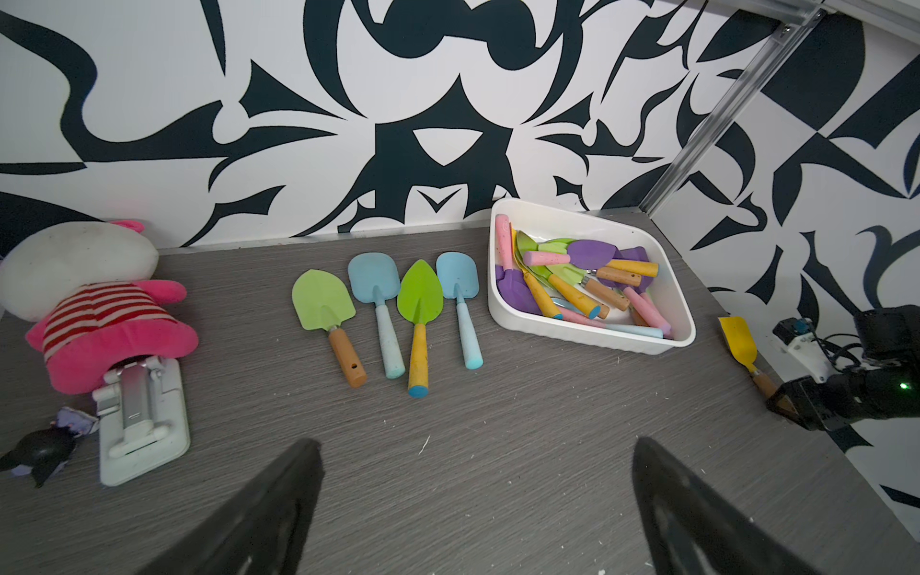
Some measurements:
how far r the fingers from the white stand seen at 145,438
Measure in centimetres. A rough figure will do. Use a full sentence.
From the fingertips, the distance to the white stand seen at 145,438 comes to 41 cm.
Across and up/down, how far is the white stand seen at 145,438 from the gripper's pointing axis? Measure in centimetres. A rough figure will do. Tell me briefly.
You'd move 32 cm to the left and 19 cm down.
